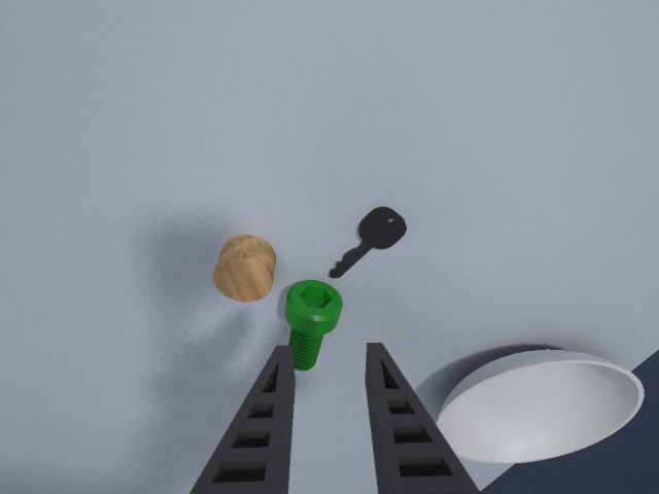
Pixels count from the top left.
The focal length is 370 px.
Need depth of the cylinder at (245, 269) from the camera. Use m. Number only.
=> 0.180
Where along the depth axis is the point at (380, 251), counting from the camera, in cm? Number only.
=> 20.1
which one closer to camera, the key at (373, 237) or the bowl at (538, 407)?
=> key
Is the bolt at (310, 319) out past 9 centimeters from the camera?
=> Yep
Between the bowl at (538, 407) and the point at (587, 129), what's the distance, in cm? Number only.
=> 22.8
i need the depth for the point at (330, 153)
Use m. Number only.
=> 0.167
